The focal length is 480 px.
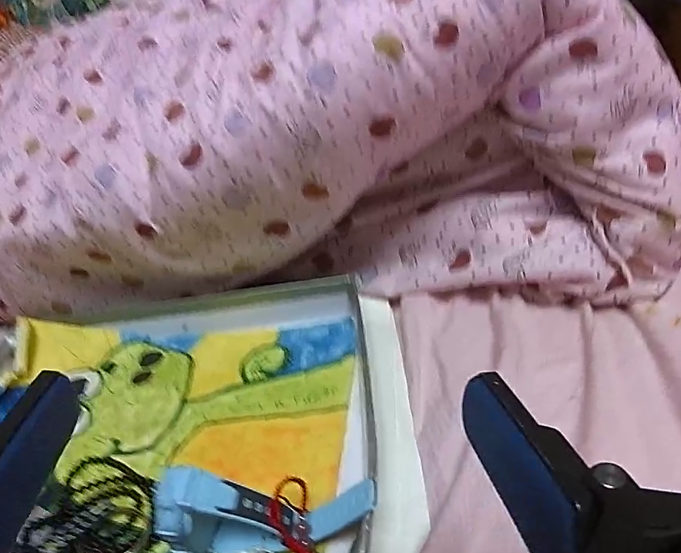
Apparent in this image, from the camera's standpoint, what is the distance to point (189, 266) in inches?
14.65

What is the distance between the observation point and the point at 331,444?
278 millimetres

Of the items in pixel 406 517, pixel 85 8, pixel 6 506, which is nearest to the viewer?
pixel 6 506

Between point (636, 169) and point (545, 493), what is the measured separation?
0.282 metres

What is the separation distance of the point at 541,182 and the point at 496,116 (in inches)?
2.68

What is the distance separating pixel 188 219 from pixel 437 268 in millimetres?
199

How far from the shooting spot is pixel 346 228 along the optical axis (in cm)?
41.8

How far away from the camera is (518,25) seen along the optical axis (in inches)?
10.38

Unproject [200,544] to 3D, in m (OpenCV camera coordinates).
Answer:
(-0.065, 0.137, 0.204)

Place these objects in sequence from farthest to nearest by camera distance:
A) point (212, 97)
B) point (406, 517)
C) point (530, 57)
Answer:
1. point (212, 97)
2. point (530, 57)
3. point (406, 517)

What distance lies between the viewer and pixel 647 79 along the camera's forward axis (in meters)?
0.259

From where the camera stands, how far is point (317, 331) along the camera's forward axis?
368 mm

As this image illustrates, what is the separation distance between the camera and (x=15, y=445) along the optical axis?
0.072 m

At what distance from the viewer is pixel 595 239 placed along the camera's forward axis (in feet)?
1.022

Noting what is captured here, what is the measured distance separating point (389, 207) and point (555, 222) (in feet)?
0.465

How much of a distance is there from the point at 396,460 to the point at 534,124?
9.53 inches

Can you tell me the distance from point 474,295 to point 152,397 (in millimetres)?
262

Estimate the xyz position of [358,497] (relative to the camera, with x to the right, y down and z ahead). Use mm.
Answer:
(11, 102, 203)

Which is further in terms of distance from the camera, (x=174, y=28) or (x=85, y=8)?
(x=85, y=8)

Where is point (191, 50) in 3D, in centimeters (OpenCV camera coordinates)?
(-12.5, -19.5, 36.1)

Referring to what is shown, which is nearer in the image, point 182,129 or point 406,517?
point 406,517

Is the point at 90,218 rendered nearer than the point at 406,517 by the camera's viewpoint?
No

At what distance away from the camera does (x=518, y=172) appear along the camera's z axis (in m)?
0.367
